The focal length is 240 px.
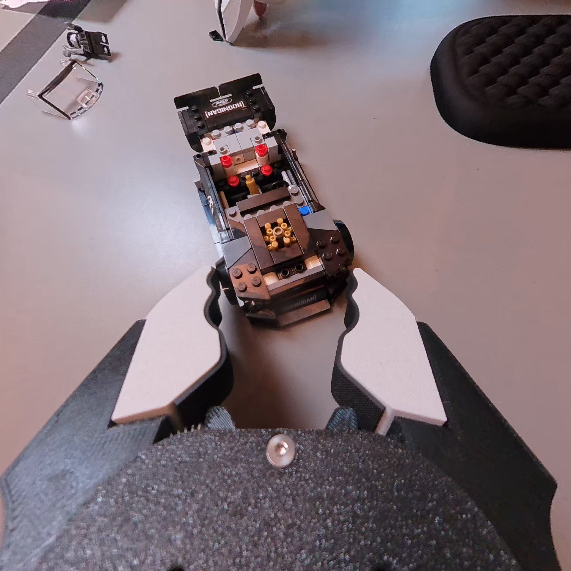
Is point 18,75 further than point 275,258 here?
Yes

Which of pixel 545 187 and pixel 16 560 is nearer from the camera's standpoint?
pixel 16 560

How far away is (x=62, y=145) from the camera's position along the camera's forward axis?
19.8 cm

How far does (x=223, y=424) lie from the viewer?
5.7 centimetres

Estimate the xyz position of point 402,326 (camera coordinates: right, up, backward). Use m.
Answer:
(0.042, -0.015, -0.087)

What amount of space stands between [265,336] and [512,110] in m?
0.23

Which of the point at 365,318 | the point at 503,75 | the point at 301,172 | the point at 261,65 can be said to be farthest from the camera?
the point at 261,65

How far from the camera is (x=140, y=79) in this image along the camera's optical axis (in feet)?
0.73

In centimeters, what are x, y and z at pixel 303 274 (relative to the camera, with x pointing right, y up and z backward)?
(1.0, 0.6, -12.8)

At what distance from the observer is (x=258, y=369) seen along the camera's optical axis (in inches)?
5.42

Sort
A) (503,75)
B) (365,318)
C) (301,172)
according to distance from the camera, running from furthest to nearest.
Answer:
(503,75)
(301,172)
(365,318)

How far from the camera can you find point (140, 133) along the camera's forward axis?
200mm

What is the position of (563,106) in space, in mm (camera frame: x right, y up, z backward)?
(191, 123, -165)

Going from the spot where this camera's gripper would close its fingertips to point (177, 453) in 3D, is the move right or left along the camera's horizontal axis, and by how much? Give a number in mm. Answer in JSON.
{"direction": "left", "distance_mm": 20}

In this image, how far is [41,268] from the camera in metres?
0.16

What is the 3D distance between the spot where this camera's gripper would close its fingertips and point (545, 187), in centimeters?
19.6

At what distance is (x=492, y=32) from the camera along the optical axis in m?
0.19

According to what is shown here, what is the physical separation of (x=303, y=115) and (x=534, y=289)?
20.6 centimetres

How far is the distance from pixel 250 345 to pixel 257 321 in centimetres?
1.6

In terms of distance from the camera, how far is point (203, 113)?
16.6 centimetres

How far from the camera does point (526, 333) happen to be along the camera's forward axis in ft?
0.45

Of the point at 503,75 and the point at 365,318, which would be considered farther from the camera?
the point at 503,75

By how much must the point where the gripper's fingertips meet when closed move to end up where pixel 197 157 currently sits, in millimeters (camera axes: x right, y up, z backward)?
(-56, 74, -12)

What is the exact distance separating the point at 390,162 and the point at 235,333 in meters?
0.17

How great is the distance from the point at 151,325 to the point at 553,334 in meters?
0.21

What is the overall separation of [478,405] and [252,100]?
0.20 m

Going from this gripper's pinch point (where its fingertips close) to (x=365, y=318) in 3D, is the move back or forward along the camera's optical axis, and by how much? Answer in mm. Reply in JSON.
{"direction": "back", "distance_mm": 53}
